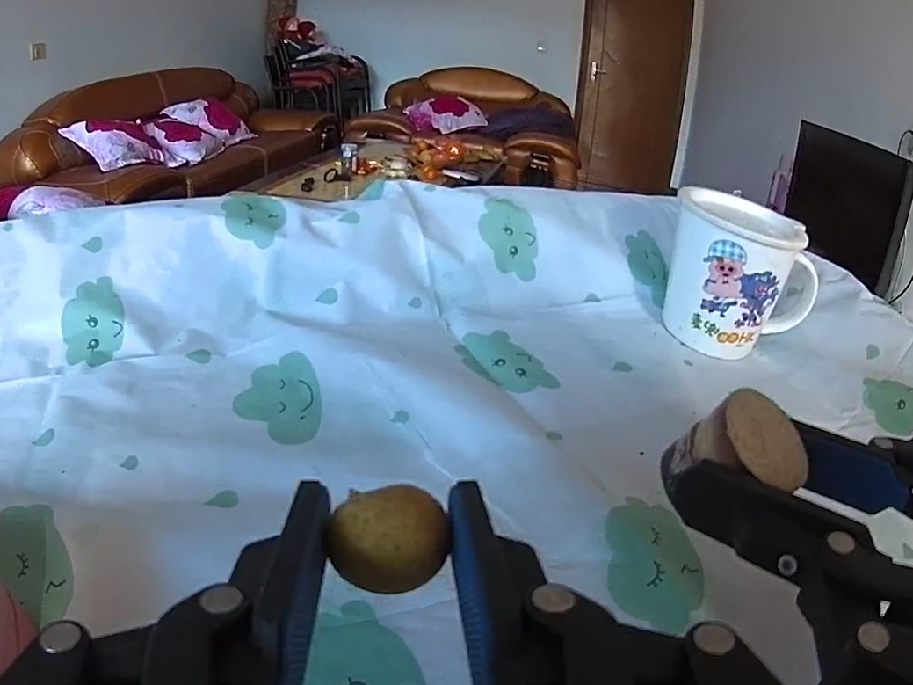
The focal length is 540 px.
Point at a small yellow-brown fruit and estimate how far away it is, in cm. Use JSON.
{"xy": [391, 536], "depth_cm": 10.3}
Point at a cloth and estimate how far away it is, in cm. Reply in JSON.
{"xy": [176, 361], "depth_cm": 28.3}
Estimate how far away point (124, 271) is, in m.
0.305
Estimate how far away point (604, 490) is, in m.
0.207
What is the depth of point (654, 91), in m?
3.447
